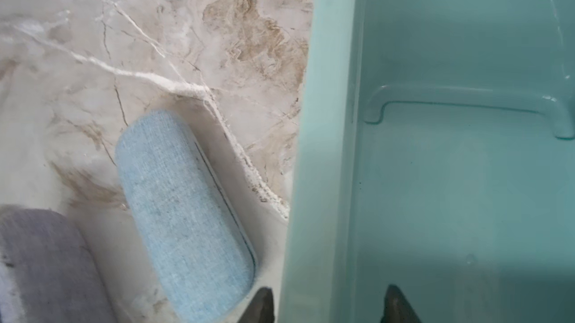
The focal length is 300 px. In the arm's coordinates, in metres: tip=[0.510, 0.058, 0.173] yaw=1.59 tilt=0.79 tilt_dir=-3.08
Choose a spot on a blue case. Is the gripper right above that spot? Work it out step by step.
Blue case: pixel (185, 218)
Where the gripper would land: (331, 304)
Gap right in the picture ≈ -0.109 m
Gap up in the picture ≈ 0.031 m
Picture right, in the arm's axes = (cos(yaw), sin(yaw)) = (cos(1.59), sin(1.59)) = (-0.019, 1.000)
Picture up, in the arm's axes = (-sin(yaw), cos(yaw)) = (-1.000, -0.019)
Move = gap right × picture right + gap up × picture up = -0.109 × (-0.019, 1.000) + 0.031 × (-1.000, -0.019) = (-0.029, -0.110) m
Goal = tip + move = (0.510, 0.058) + (-0.029, -0.110) = (0.481, -0.052) m
Distance to move = √((-0.029)² + (-0.110)²) = 0.114 m
Lined up (within 0.02 m)? 0.114 ≥ 0.02, so no
